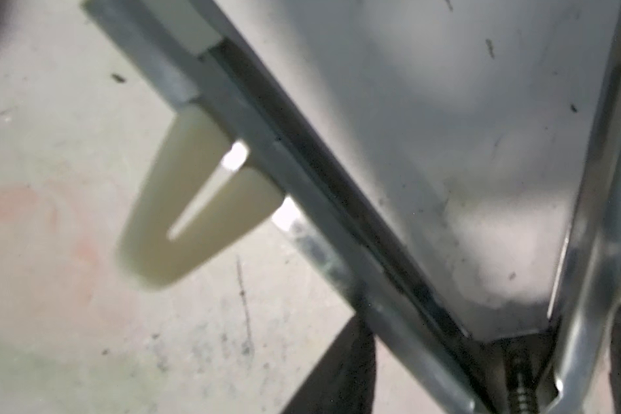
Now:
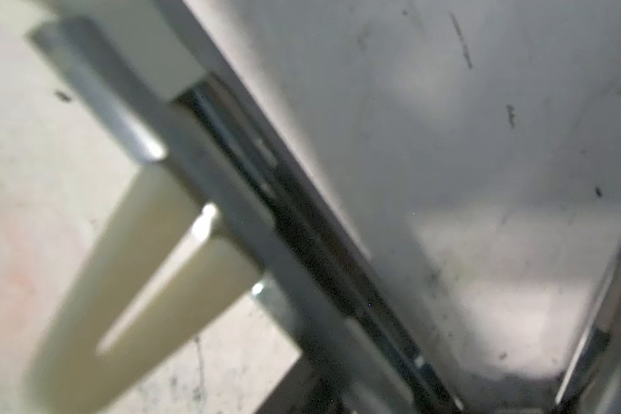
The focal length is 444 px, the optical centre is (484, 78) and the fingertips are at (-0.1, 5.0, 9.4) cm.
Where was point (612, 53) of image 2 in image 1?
out of view
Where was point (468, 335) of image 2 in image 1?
[478, 259]
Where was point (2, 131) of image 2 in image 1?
[69, 116]
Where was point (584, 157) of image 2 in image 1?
[556, 78]
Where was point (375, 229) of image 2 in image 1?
[387, 167]
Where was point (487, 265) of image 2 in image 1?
[487, 189]
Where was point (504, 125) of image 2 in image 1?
[485, 58]
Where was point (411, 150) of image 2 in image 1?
[411, 90]
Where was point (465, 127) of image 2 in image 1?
[453, 63]
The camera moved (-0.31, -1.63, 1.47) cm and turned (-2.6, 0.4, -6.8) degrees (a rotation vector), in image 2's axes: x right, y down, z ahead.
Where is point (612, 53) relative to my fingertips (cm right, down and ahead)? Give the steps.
Same point in image 1: out of view, so can't triangulate
Depth ~ 7.5 cm
Right of the camera = (x - centre x) * depth / focal length = (612 - 484) * 7.5 / 444 = 2.2 cm
Down from the camera = (y - centre y) * depth / focal length = (53 - 78) * 7.5 / 444 = -0.4 cm
From the fingertips = (right, down, depth) - fingertips = (2.2, -0.4, 7.5) - (-0.1, 5.0, 9.4) = (2.3, -5.4, -1.9) cm
Between the fingers? no
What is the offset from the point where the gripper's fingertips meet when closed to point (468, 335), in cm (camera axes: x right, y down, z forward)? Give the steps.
Same point in image 1: (478, 259)
Lens distortion: small
Corrected for the turn = (478, 259) rotated by (2.6, -0.4, 6.8) degrees = (455, 234)
Parallax in y = 234 - 335 = -101 px
Pixels from centre = 234 - 78 = 156 px
Depth = (focal length * move down - pixels from centre * move ahead) / parallax = (444 * (-1.63) - 156 * 1.47) / (-101) = (-723.72 - 229.32) / (-101) = -953.04 / (-101) = 9.4 cm
Right of the camera ~ -0.4 cm
Down from the camera ~ 5.1 cm
From the fingertips = (right, down, depth) - fingertips = (-0.4, 5.1, 9.4) - (-0.1, 5.0, 9.4) = (-0.3, 0.1, 0.0) cm
Between the fingers? yes
